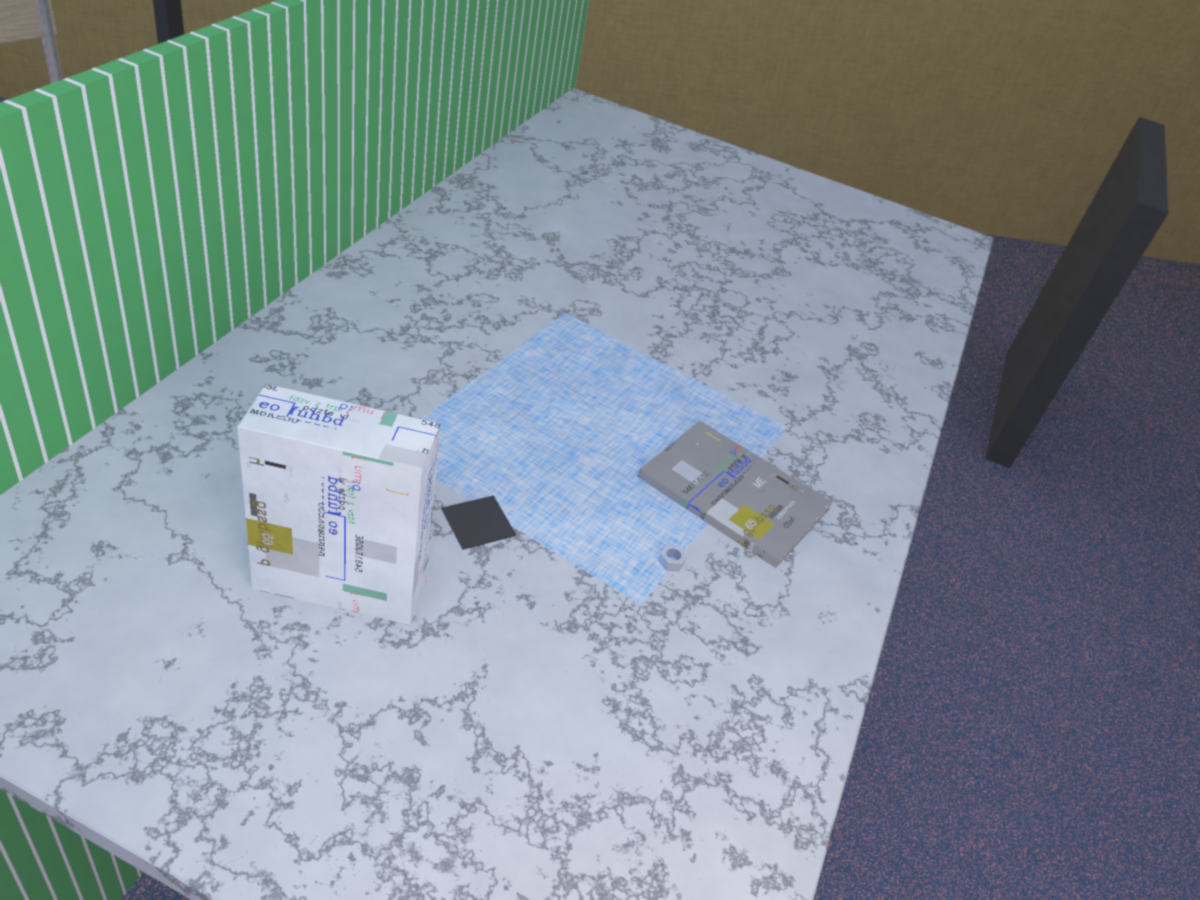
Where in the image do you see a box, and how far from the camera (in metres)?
[338,502], 0.868 metres

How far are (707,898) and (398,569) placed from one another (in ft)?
1.281

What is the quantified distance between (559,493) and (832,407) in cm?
43.5

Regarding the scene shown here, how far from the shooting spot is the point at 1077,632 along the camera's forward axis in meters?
2.399

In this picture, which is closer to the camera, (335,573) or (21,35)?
(335,573)

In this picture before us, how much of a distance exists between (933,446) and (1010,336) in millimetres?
2288

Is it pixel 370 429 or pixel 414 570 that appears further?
pixel 414 570

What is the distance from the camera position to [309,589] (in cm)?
95.4

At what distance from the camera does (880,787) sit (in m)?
1.985

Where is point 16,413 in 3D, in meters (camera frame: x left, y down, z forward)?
(0.573, -0.036, 0.974)

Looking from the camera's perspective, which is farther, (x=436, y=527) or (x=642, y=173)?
(x=642, y=173)

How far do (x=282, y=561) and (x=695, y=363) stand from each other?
65.5 cm

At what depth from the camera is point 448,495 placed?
1105mm

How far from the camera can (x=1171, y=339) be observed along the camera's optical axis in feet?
11.666

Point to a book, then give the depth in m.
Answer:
(736, 492), 1.173 m

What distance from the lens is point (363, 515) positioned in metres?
0.875

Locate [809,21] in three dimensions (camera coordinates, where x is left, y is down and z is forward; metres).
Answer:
(-0.703, -1.438, 3.330)

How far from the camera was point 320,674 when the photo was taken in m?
0.911

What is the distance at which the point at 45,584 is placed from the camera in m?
0.930
